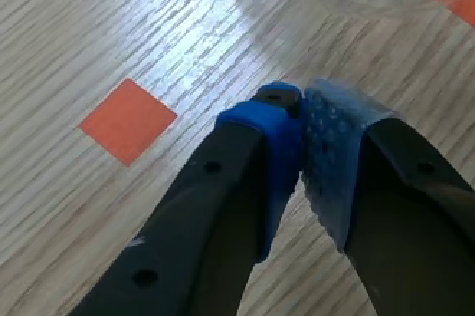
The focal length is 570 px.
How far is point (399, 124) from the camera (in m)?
0.10
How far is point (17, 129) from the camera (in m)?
0.16
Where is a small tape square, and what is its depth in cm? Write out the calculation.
Position in the image: (130, 119)
Opposite edges: (103, 147), (151, 96)
Size in pixels = √((151 − 103)² + (147 − 96)²) = 70 px
Real size ≈ 1.9 cm
Depth = focal length × real size / size in pixels = 570 × 1.9 / 70 = 15.5 cm
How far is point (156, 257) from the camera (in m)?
0.07
